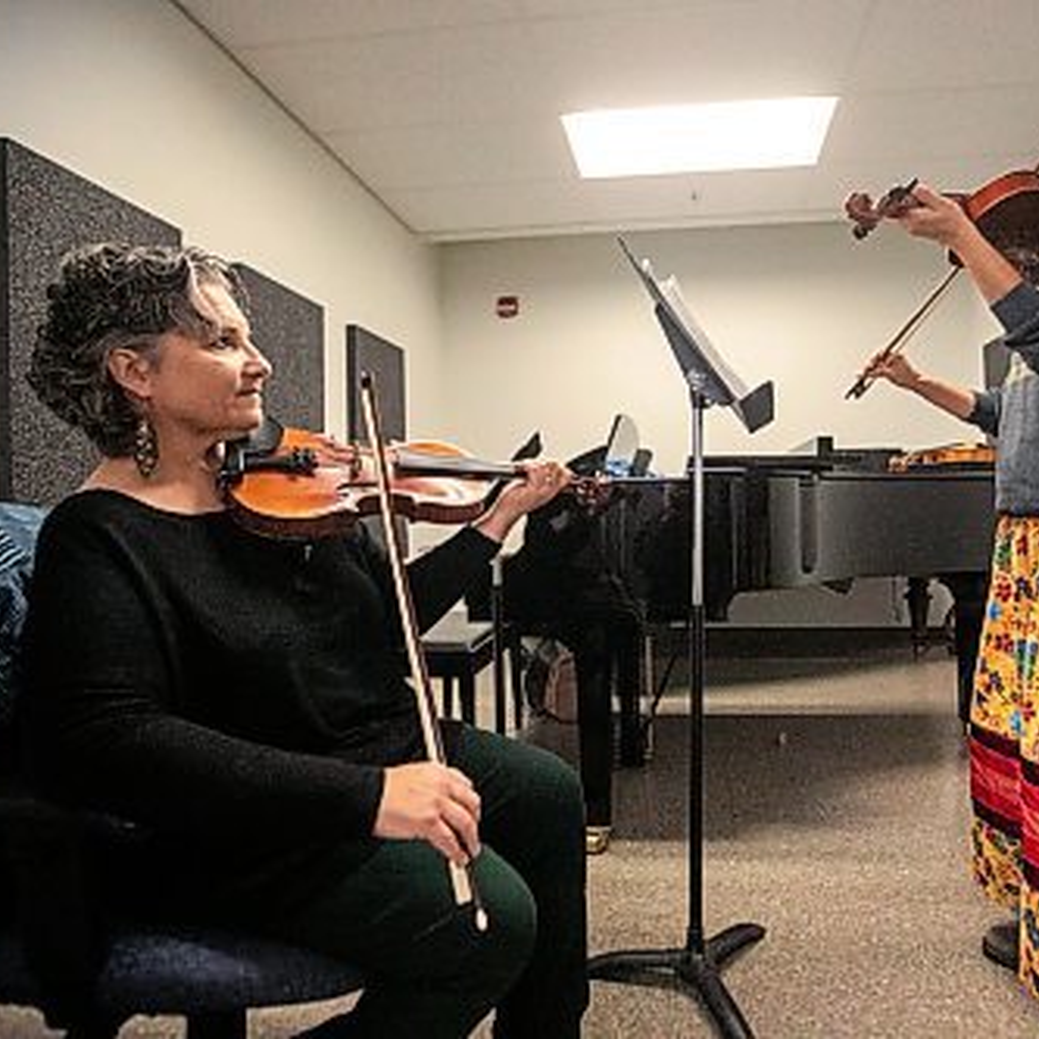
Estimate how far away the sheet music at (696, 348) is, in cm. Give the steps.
Edges: (617, 245), (775, 409)
Real span: about 35.2 cm
Apparent span = sqrt((775 - 617)^2 + (409 - 245)^2) = 228 px
Focal length: about 890 px
Distance = focal length * real span / apparent span = 890 * 35.2 / 228 = 137.4 cm
